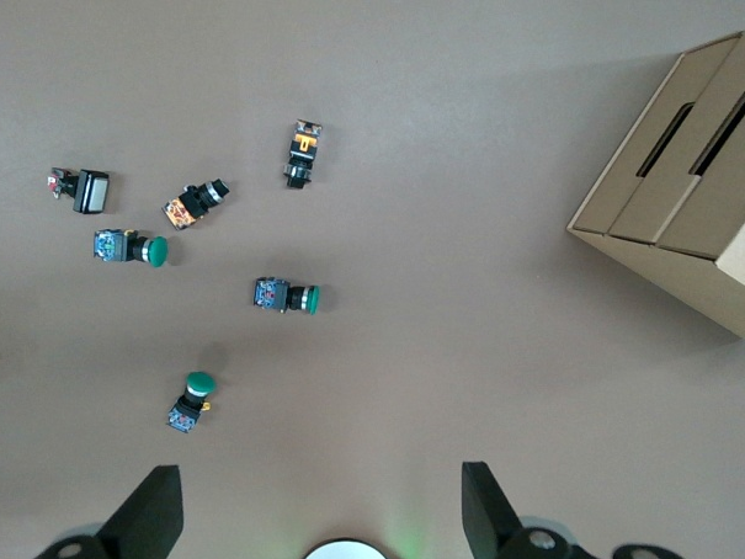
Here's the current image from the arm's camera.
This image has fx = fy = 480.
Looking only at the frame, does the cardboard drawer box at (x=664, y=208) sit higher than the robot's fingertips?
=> yes
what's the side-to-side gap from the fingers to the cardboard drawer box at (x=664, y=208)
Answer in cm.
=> 31.3 to the right
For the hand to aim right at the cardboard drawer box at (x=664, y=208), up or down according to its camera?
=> up
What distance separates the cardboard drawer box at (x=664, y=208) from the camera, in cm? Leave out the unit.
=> 45.5
